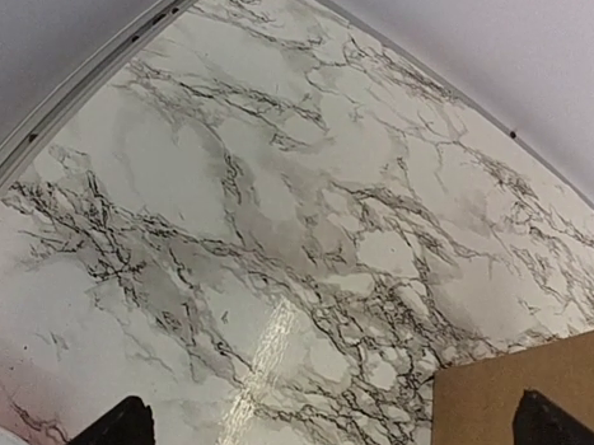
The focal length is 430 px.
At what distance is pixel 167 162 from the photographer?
30.1 cm

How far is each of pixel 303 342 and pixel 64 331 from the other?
15.6 centimetres

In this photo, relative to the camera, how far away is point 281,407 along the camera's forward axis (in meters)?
0.262

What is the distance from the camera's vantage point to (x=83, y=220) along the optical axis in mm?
262

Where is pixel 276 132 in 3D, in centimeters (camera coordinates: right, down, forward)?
(-1.7, -7.3, 34.8)

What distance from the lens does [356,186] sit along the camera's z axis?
356mm

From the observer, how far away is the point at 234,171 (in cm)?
31.9

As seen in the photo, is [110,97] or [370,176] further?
[370,176]

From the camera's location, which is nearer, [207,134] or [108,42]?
[207,134]

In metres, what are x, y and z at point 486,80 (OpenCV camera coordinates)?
(0.234, -0.175, 0.476)

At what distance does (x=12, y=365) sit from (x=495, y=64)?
0.549 metres

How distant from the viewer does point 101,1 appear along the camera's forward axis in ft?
1.031

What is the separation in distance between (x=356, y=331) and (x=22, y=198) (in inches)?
9.92

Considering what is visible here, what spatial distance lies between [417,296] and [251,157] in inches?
6.83

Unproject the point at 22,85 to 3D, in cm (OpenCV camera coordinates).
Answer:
(-22.1, -10.5, 28.4)

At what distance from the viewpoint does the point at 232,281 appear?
28.5 centimetres

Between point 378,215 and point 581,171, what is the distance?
0.371m

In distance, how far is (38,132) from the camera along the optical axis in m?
0.314

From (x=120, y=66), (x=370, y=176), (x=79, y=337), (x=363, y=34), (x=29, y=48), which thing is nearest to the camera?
(x=79, y=337)

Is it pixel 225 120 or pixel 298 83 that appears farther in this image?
pixel 298 83

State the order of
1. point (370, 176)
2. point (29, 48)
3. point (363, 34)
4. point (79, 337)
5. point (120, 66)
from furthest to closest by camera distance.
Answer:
point (363, 34), point (370, 176), point (120, 66), point (29, 48), point (79, 337)

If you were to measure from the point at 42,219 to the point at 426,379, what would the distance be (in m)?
0.299

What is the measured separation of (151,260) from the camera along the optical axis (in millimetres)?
270
